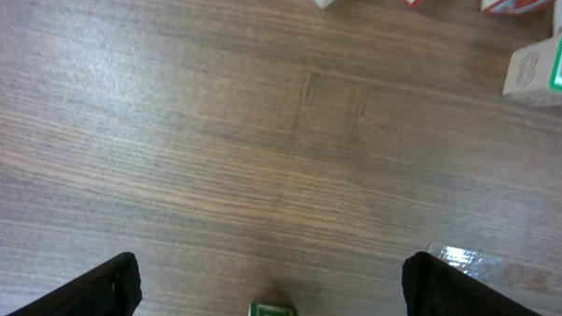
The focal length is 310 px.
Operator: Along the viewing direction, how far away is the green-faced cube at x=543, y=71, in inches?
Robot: 6.7 inches.
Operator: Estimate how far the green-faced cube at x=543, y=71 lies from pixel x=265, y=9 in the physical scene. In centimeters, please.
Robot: About 16.2 centimeters, straight-line.
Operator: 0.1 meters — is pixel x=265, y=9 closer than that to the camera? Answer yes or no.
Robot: no
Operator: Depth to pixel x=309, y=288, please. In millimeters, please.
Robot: Looks like 192 millimeters.
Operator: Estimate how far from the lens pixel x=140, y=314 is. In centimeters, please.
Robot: About 18.5 centimeters from the camera.
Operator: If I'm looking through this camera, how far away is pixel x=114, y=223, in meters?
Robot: The depth is 0.181 meters.
